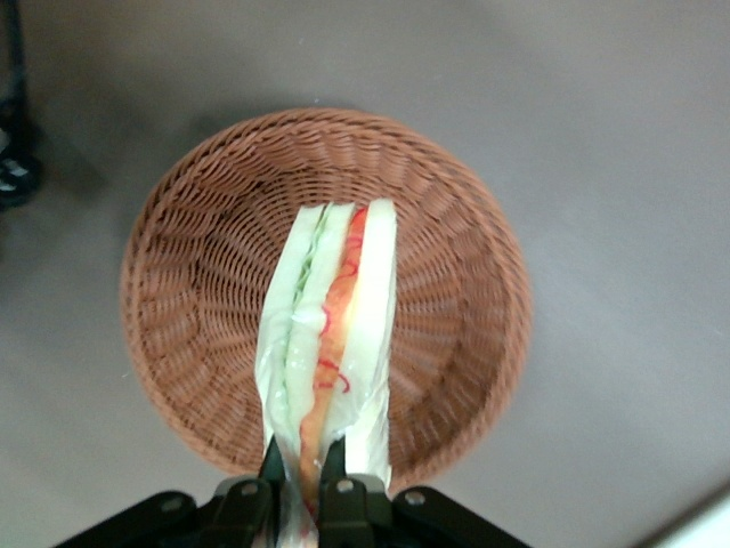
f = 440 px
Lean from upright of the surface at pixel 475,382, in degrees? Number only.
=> 30
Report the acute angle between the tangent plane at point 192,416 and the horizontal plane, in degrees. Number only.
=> 60
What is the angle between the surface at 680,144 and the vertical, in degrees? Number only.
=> 90
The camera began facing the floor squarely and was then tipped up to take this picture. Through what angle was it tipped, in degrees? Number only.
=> 13
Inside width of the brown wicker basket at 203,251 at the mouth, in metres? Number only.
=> 0.27
